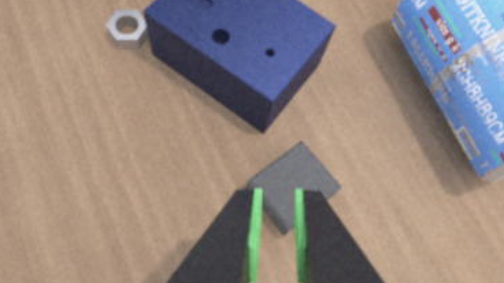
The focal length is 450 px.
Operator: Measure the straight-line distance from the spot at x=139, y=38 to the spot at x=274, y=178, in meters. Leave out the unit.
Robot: 0.110
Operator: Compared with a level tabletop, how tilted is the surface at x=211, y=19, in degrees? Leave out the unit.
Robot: 0
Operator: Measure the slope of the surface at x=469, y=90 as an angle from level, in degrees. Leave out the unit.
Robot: 72
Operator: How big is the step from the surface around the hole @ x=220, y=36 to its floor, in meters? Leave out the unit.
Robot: 0.011
